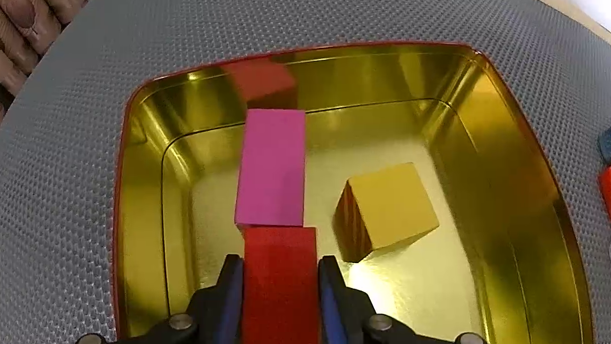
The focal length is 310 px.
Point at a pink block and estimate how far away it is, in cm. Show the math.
Position in the image: (272, 162)
Endpoints: (239, 168), (303, 170)
Span in pixels = √((303 − 239)² + (170 − 168)²) = 64 px
Physical span ≈ 2.8 cm
Distance from the camera = focal length × physical span / span in pixels = 310 × 2.8 / 64 = 13.6 cm
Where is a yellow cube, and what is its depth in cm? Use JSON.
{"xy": [383, 211], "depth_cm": 11.1}
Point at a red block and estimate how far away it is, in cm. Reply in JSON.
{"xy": [280, 322], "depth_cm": 11.0}
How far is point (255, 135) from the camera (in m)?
0.143
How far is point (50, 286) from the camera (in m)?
0.140
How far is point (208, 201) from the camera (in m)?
0.157
